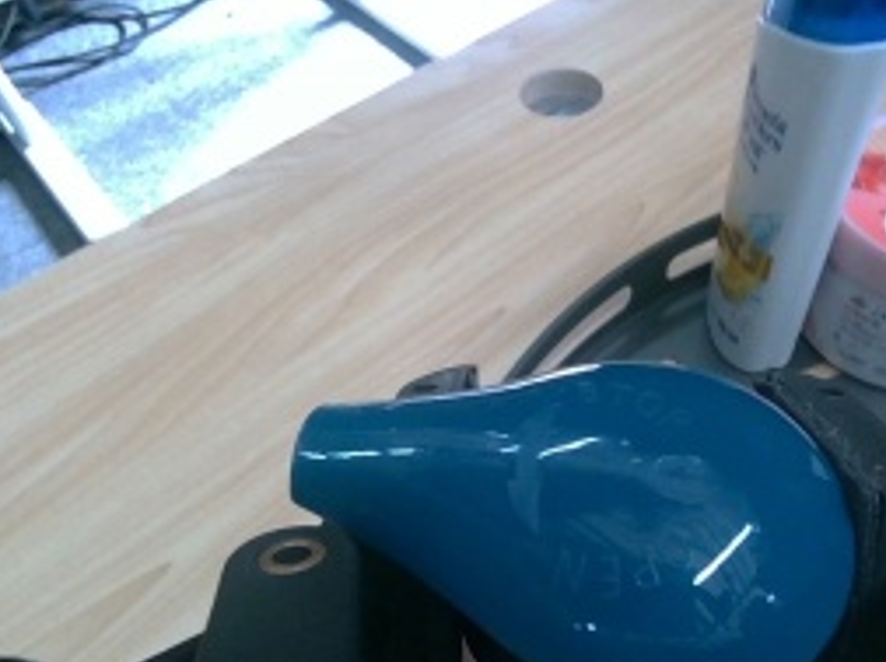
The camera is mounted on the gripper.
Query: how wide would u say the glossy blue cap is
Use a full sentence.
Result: To fit around the glossy blue cap, the fingers should spread 1.3 inches.
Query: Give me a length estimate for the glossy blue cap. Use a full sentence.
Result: The length of the glossy blue cap is about 2.3 inches.
